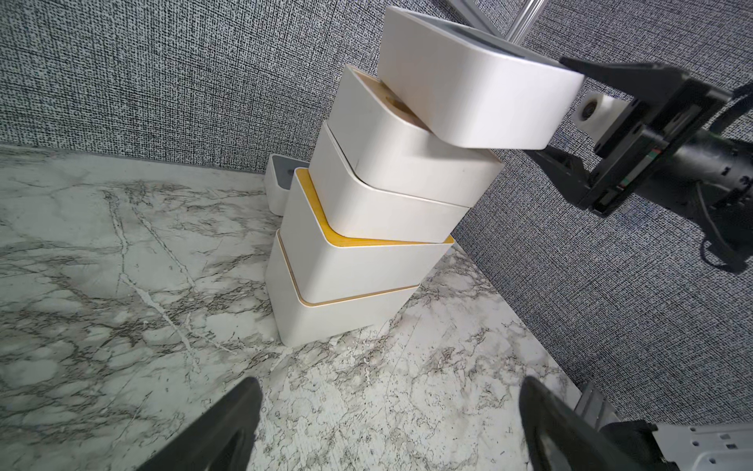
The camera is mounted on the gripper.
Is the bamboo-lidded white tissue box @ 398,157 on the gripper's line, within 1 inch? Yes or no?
no
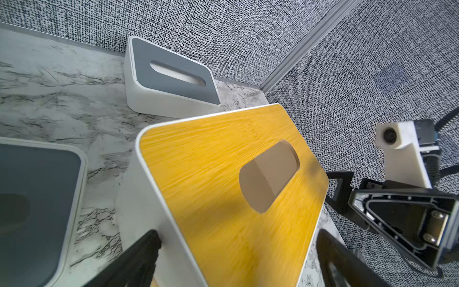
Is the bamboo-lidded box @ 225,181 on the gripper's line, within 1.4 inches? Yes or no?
yes
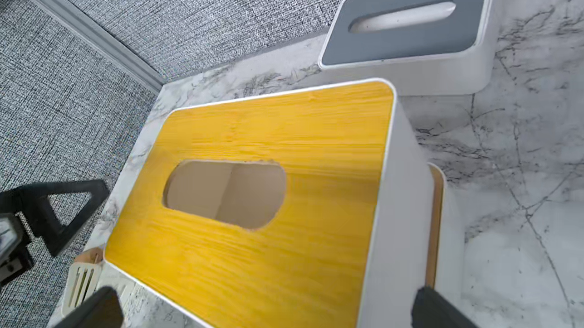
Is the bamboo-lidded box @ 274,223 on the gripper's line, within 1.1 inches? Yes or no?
yes
